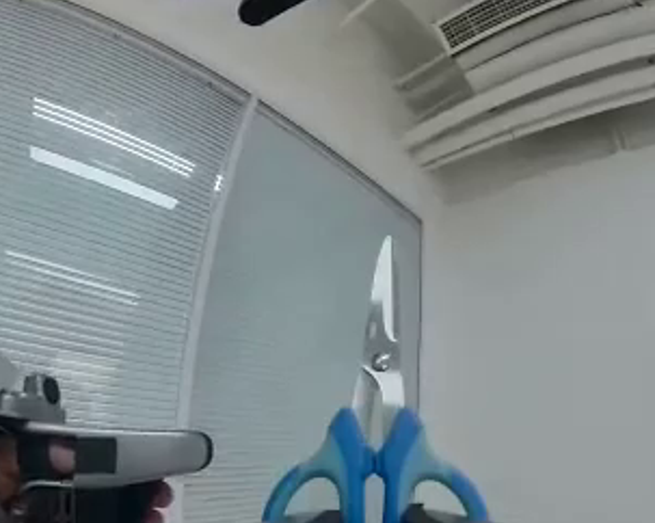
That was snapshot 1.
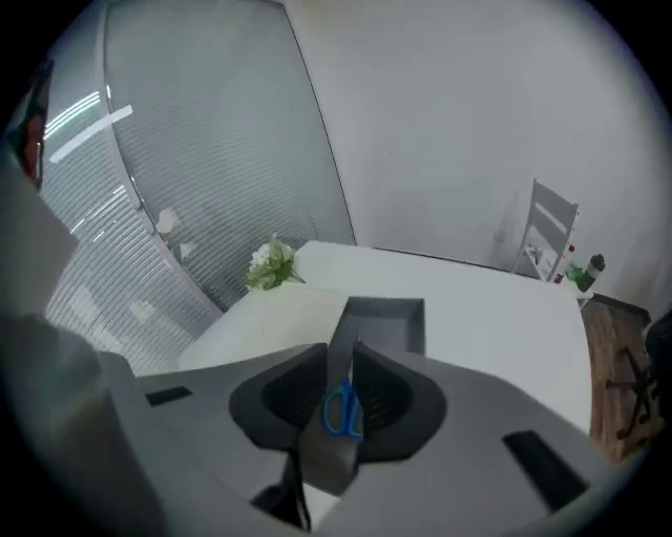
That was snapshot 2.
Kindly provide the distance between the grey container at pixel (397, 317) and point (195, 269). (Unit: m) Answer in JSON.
{"result_m": 0.738}

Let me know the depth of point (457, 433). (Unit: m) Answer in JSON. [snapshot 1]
{"result_m": 1.366}

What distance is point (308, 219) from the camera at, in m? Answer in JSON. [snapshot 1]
{"result_m": 1.276}

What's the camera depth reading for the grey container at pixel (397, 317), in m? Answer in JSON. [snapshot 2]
{"result_m": 0.241}

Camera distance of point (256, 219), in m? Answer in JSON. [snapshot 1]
{"result_m": 1.128}

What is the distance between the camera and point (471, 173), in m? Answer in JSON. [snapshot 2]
{"result_m": 0.704}

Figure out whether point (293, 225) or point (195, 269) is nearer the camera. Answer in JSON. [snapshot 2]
{"result": "point (195, 269)"}

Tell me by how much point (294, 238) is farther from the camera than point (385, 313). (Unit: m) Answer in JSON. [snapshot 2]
{"result_m": 0.675}

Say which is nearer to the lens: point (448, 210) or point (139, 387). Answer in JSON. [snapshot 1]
{"result": "point (139, 387)"}

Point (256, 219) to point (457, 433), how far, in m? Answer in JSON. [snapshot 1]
{"result_m": 1.328}

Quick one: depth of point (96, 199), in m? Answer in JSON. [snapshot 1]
{"result_m": 0.834}

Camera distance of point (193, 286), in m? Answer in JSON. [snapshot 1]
{"result_m": 0.932}

